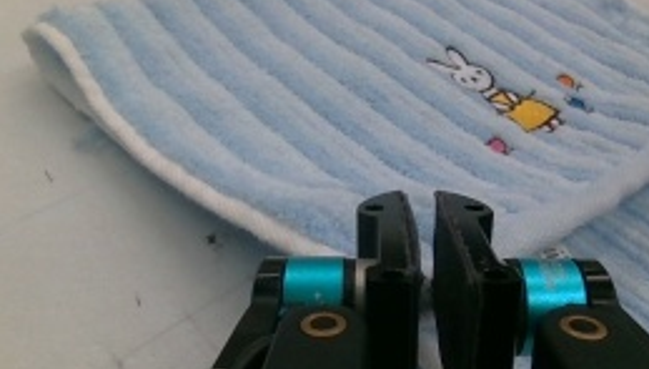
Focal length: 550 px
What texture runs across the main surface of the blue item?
It has raised, parallel ribs running across it.
how about the spot at (56,64), is it farther than 10 cm from the camera
Yes.
The spot at (206,18) is less than 40 cm from camera, true?
Yes.
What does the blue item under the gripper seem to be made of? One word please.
Fabric
Tell me whether the spot at (474,247) is closer to the camera than the small printed rabbit at (492,94).
Yes.
Now find how far the spot at (164,367) is from the spot at (547,232). Roughly is fine. Tell me briefly.
The distance is about 11 cm.
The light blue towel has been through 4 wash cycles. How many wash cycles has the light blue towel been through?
4 wash cycles
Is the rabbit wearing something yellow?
Yes, the rabbit has a yellow outfit on.
